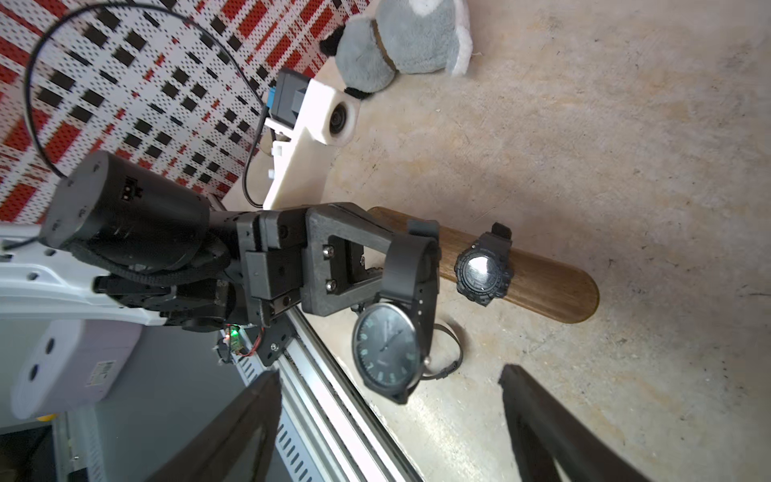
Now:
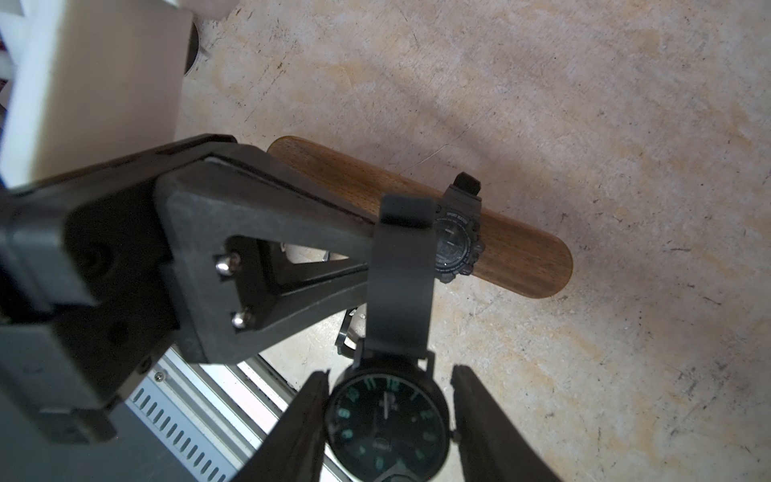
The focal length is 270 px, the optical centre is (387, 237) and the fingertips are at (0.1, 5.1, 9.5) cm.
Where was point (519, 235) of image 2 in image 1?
[545, 268]
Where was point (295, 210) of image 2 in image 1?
[361, 226]
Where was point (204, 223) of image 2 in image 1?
[321, 228]
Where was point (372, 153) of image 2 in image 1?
[435, 218]
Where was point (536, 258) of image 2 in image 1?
[562, 286]
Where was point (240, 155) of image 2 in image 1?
[343, 204]
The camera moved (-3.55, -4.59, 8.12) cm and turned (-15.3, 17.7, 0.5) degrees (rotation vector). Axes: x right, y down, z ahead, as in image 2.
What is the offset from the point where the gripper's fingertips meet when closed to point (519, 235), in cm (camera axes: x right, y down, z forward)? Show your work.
In image 1: (545, 268)
Lens distortion: small
Corrected for the turn = (545, 268) rotated by (15.3, -17.7, -0.5) degrees = (448, 195)
Shift in x = 448 - 519 = -71 px
Pixels from centre = 448 - 387 = 61 px
Depth = (focal length · move right - pixels from centre · move ahead) / shift = (270 · (-3.55) - 61 · 8.12) / (-71) = (-958.5 - 495.32) / (-71) = -1453.82 / (-71) = 20.5 cm
Right of the camera = (x - centre x) · depth / focal length = (519 - 387) · 20.5 / 270 = 10.0 cm
Down from the camera = (y - centre y) · depth / focal length = (235 - 237) · 20.5 / 270 = -0.2 cm
Offset = (right, down, depth) - fingertips = (10.0, -0.2, 20.5) - (0.1, 5.1, 9.5) = (9.9, -5.3, 11.0) cm
If I closed now, would that point be between the fingertips? no
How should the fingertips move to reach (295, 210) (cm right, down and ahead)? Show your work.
In image 1: (361, 226)
Lens distortion: small
Corrected for the turn = (361, 226) rotated by (15.3, -17.7, -0.5) degrees = (266, 147)
Shift in y = 147 - 210 = -63 px
Pixels from centre = 147 - 237 = -90 px
Depth = (focal length · move down - pixels from centre · move ahead) / shift = (270 · (-4.59) - (-90) · 8.12) / (-63) = (-1239.3 - (-730.8)) / (-63) = -508.5 / (-63) = 8.1 cm
Right of the camera = (x - centre x) · depth / focal length = (295 - 387) · 8.1 / 270 = -2.8 cm
Down from the camera = (y - centre y) · depth / focal length = (210 - 237) · 8.1 / 270 = -0.8 cm
Offset = (right, down, depth) - fingertips = (-2.8, -0.8, 8.1) - (0.1, 5.1, 9.5) = (-2.9, -5.9, -1.4) cm
If I closed now, would that point be between the fingertips? no
